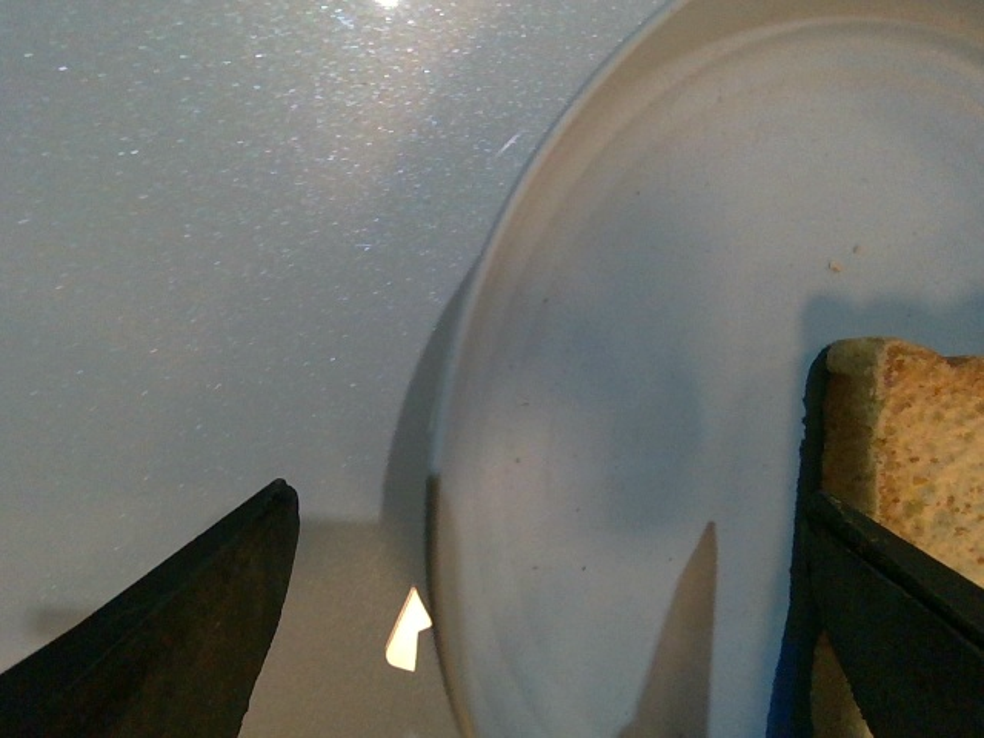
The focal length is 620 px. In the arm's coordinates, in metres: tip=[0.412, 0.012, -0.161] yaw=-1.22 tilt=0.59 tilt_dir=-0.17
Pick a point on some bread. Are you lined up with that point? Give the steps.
Bread: at (923, 446)
Spot straight below the gripper: (517, 492)
Gap right in the picture ≈ 0.072 m
Gap up in the picture ≈ 0.010 m
Picture right, in the arm's axes = (cos(yaw), sin(yaw)) = (cos(-1.22), sin(-1.22)) = (0.344, -0.939)
Picture up, in the arm's axes = (-sin(yaw), cos(yaw)) = (0.939, 0.344)
Move = gap right * picture right + gap up * picture up = 0.072 * (0.344, -0.939) + 0.010 * (0.939, 0.344) = (0.034, -0.064) m
Goal = tip + move = (0.412, 0.012) + (0.034, -0.064) = (0.446, -0.052) m
Length of the move = sqrt(0.034^2 + (-0.064)^2) = 0.072 m
Lined up (within 0.02 m)? 0.072 >= 0.02, so no
